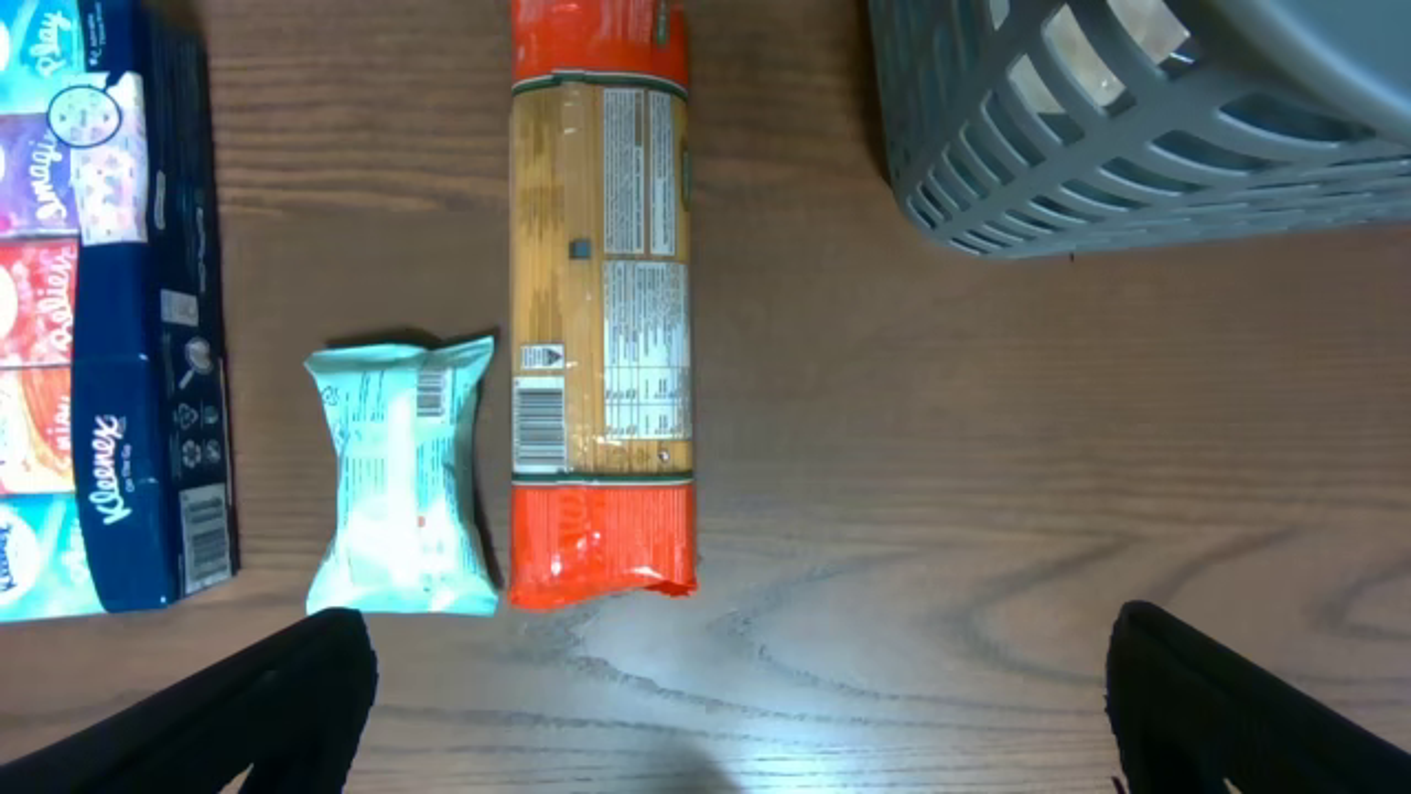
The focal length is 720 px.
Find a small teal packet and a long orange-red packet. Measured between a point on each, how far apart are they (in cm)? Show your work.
Small teal packet: pixel (400, 389), depth ~ 31.8 cm
Long orange-red packet: pixel (600, 155), depth ~ 31.8 cm
Difference in the image plane ~ 13.7 cm
Depth difference = 31.8 - 31.8 = 0.0 cm
Straight-line distance = sqrt(difference in the image plane**2 + depth difference**2) = sqrt(13.7**2 + 0.0**2) = 13.7 cm
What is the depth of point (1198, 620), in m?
0.360
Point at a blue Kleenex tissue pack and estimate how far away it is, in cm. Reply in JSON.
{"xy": [115, 431], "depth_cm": 29.4}
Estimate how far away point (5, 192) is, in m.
0.293
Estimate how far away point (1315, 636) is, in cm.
36.1
